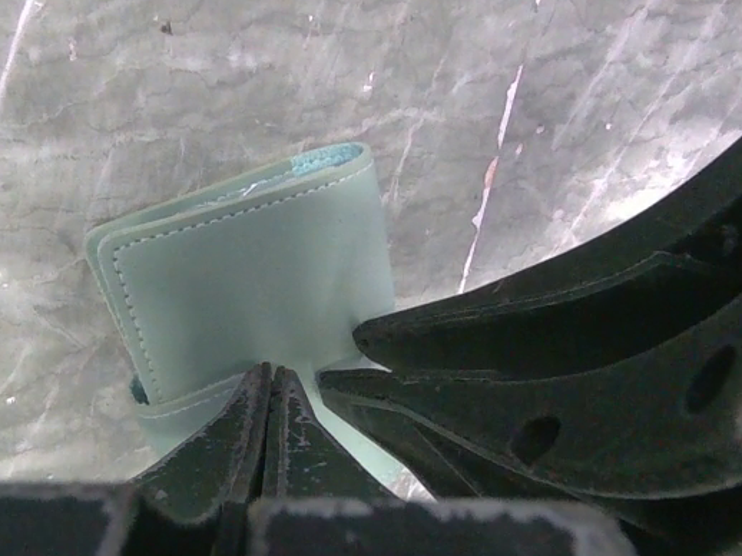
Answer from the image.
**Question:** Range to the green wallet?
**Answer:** 14.8 cm

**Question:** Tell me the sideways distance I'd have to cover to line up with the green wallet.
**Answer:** left: 0.8 cm

